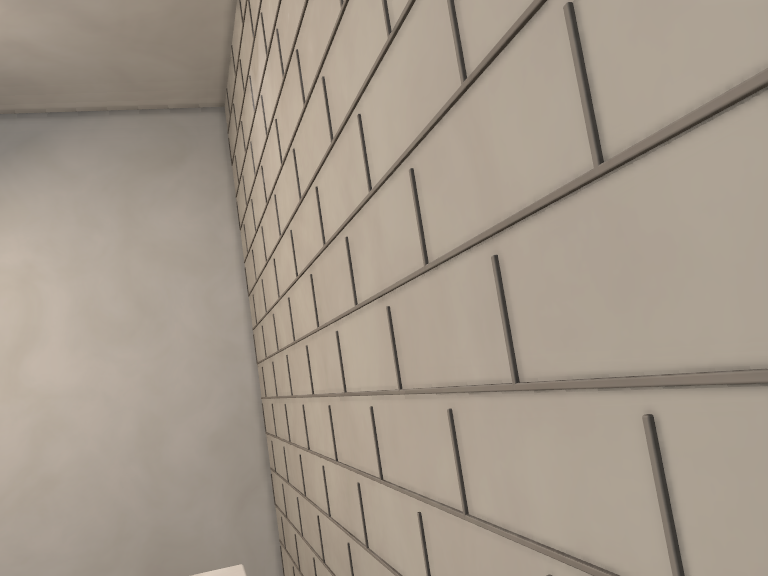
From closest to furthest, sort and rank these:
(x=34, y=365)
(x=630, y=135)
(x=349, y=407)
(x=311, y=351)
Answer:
(x=630, y=135)
(x=349, y=407)
(x=311, y=351)
(x=34, y=365)

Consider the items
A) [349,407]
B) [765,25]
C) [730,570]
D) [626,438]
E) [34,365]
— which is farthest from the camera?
[34,365]

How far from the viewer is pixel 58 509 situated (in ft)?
9.48

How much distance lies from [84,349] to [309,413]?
1.55 m

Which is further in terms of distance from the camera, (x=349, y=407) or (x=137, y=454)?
(x=137, y=454)

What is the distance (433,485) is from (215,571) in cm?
113.8

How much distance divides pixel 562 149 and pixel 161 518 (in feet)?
9.49

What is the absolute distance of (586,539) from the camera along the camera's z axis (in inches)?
23.62

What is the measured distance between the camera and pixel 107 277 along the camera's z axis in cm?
308.7

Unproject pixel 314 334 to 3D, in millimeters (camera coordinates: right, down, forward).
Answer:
(-176, 117, 1731)

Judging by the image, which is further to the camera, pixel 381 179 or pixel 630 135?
pixel 381 179

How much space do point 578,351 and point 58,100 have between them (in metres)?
3.06

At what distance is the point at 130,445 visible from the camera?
300.4cm

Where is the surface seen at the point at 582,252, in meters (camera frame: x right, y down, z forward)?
(0.161, -0.029, 0.558)

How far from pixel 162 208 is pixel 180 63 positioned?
0.68 metres

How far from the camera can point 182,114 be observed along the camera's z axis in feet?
10.81

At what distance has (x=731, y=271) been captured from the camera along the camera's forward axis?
0.41 m

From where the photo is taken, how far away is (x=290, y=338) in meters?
2.13

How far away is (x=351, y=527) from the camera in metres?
1.55

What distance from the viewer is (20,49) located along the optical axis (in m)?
2.58

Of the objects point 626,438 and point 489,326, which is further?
point 489,326

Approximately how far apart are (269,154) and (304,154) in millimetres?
558

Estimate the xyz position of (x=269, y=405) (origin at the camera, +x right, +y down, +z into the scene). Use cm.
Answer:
(-48.4, 49.7, 290.1)
